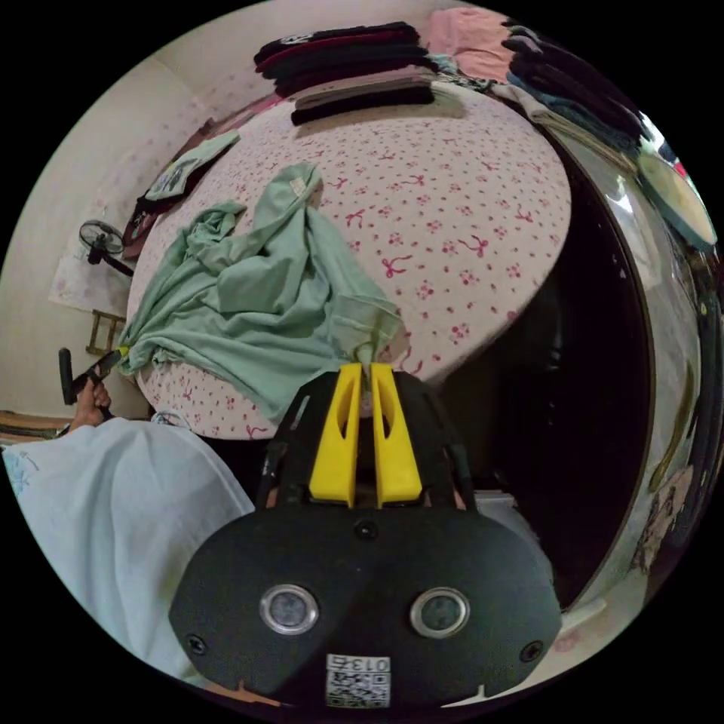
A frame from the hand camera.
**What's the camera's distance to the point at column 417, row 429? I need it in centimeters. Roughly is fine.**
8 centimeters

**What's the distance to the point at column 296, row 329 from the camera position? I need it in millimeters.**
222 millimeters

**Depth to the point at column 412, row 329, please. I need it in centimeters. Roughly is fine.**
19 centimeters

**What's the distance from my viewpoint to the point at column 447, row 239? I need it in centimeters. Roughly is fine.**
19 centimeters

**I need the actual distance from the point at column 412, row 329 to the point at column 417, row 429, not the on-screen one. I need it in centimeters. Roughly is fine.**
13 centimeters

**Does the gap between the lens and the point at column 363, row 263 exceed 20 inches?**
no

